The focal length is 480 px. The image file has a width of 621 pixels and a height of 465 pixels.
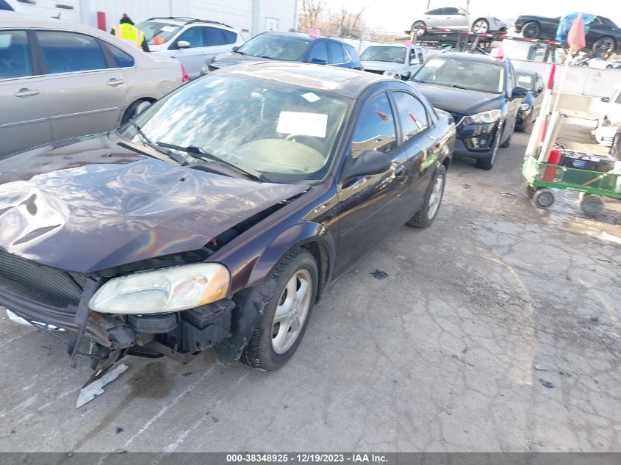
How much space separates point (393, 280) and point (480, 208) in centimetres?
283

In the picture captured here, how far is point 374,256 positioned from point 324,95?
1770 millimetres

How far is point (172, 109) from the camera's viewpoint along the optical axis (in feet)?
11.8

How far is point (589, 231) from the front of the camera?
6016 millimetres

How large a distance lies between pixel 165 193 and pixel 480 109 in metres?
6.34

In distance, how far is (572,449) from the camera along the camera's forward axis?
2.63 meters

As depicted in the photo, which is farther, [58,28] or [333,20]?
[333,20]

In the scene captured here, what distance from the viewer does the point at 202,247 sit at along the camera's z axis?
7.39 feet

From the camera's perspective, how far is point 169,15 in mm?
14812

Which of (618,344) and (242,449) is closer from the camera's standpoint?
(242,449)

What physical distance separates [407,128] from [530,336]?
77.0 inches

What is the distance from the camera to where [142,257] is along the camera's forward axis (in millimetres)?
2139

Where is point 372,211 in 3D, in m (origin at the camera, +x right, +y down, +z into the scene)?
(0.46, -0.16, 3.57)

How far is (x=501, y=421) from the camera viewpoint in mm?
2746

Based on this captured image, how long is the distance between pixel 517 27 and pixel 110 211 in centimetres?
2433

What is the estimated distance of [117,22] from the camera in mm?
12969

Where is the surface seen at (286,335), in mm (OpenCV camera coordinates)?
(-145, 617, 2887)

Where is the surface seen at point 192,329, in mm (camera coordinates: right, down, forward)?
(-551, 452, 2244)

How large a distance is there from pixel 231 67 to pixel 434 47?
21.4 metres

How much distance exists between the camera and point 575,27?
245 inches

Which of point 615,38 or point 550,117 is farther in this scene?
point 615,38

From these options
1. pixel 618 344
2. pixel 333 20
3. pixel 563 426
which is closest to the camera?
pixel 563 426

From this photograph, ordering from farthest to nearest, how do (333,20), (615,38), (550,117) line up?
1. (333,20)
2. (615,38)
3. (550,117)
